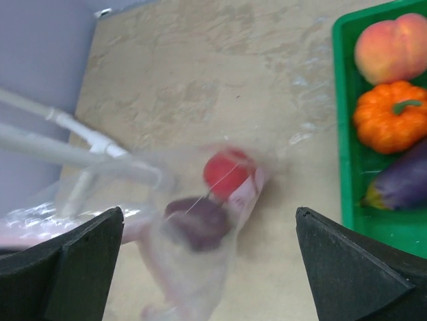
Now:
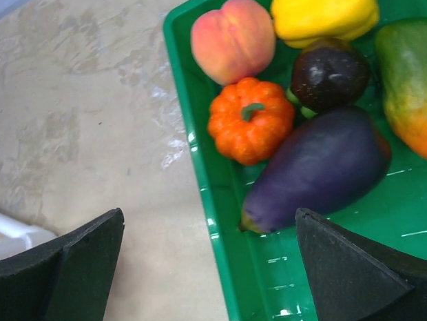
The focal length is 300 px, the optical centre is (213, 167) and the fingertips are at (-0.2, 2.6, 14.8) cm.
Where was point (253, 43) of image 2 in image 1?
[419, 52]
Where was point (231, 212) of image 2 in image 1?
[355, 189]
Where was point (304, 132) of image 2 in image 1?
out of view
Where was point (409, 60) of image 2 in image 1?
out of view
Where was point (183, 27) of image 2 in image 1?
[347, 31]
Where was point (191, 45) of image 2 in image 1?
[357, 45]
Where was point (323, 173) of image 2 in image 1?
out of view
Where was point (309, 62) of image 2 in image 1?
out of view
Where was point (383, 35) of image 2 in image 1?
out of view
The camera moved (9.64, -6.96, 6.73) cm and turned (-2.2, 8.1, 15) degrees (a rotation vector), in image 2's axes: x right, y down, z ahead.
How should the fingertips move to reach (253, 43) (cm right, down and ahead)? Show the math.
Same point in image 1: (419, 52)
Lens distortion: small
Without the rotation = (419, 52) rotated by (2.2, -8.1, -15) degrees = (330, 6)
Shift in x = 330 - 253 = 77 px
Pixels from centre = 330 - 213 = 117 px
Depth = (focal length * move right - pixels from centre * move ahead) / shift = (300 * 9.64 - 117 * 6.73) / 77 = (2892 - 787.41) / 77 = 2104.59 / 77 = 27.3 cm
Right of the camera = (x - centre x) * depth / focal length = (253 - 213) * 27.3 / 300 = 3.6 cm
Down from the camera = (y - centre y) * depth / focal length = (43 - 167) * 27.3 / 300 = -11.3 cm
Offset = (right, down, depth) - fingertips = (3.6, -11.3, 27.3) - (-0.2, 2.6, 14.8) = (3.8, -13.9, 12.5) cm
If I closed now, would that point be between the fingertips? no
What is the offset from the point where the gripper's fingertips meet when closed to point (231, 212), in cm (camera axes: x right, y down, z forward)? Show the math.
Same point in image 1: (355, 189)
Lens distortion: small
Without the rotation = (355, 189) rotated by (2.2, -8.1, -15) degrees = (306, 147)
Shift in x = 306 - 231 = 75 px
Pixels from centre = 306 - 213 = 93 px
Depth = (focal length * move right - pixels from centre * move ahead) / shift = (300 * 9.64 - 93 * 6.73) / 75 = (2892 - 625.89) / 75 = 2266.11 / 75 = 30.2 cm
Right of the camera = (x - centre x) * depth / focal length = (231 - 213) * 30.2 / 300 = 1.8 cm
Down from the camera = (y - centre y) * depth / focal length = (212 - 167) * 30.2 / 300 = 4.5 cm
Offset = (right, down, depth) - fingertips = (1.8, 4.5, 30.2) - (-0.2, 2.6, 14.8) = (2.0, 1.9, 15.4) cm
If I closed now, would that point be between the fingertips? no
